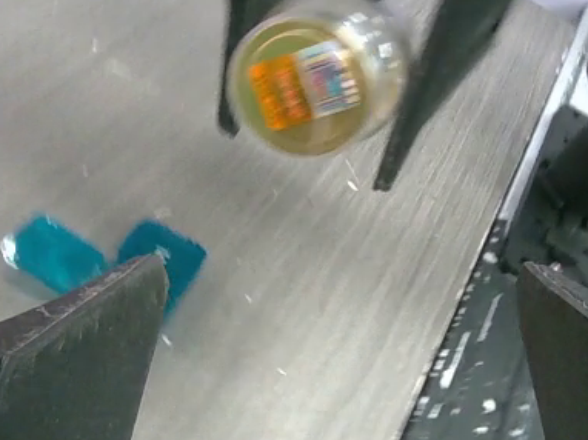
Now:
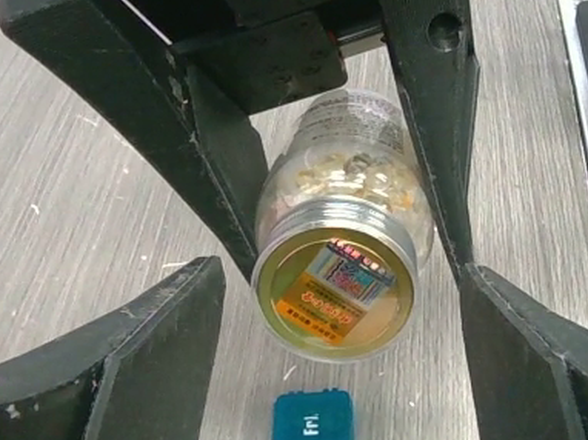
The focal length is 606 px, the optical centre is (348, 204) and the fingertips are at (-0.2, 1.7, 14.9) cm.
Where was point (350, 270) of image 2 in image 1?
[330, 74]
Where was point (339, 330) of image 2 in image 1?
[284, 119]
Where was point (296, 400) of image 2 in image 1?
[158, 232]
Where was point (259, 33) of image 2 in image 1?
out of view
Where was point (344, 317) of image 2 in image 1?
[295, 111]
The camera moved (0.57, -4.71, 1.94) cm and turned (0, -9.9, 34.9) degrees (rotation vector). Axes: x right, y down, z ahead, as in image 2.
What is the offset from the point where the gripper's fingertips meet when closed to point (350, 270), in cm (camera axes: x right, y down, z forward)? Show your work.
In image 1: (330, 74)
Lens distortion: small
Without the rotation = (330, 74) rotated by (0, 9.9, -34.9) degrees = (357, 77)
Parallax in y = 77 - 270 = -193 px
Pixels from centre = 77 - 204 = -127 px
Depth = (focal length · move down - pixels from centre · move ahead) / parallax = (606 · (-4.71) - (-127) · 1.94) / (-193) = (-2854.26 - (-246.38)) / (-193) = -2607.88 / (-193) = 13.5 cm
Right of the camera = (x - centre x) · depth / focal length = (350 - 348) · 13.5 / 606 = 0.0 cm
Down from the camera = (y - centre y) · depth / focal length = (270 - 204) · 13.5 / 606 = 1.5 cm
Offset = (right, down, depth) - fingertips = (0.0, 1.5, 13.5) - (-0.2, 1.7, 14.9) = (0.2, -0.2, -1.4) cm
Is that point where the fingertips would close? maybe
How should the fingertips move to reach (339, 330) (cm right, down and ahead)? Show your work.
In image 1: (284, 119)
Lens distortion: small
Without the rotation = (284, 119) rotated by (0, 9.9, -34.9) degrees = (346, 140)
Parallax in y = 140 - 330 = -190 px
Pixels from centre = 140 - 204 = -64 px
Depth = (focal length · move down - pixels from centre · move ahead) / parallax = (606 · (-4.71) - (-64) · 1.94) / (-190) = (-2854.26 - (-124.16)) / (-190) = -2730.1 / (-190) = 14.4 cm
Right of the camera = (x - centre x) · depth / focal length = (339 - 348) · 14.4 / 606 = -0.2 cm
Down from the camera = (y - centre y) · depth / focal length = (330 - 204) · 14.4 / 606 = 3.0 cm
Offset = (right, down, depth) - fingertips = (-0.2, 3.0, 14.4) - (-0.2, 1.7, 14.9) = (0.0, 1.3, -0.5) cm
Is that point where the fingertips would close? yes
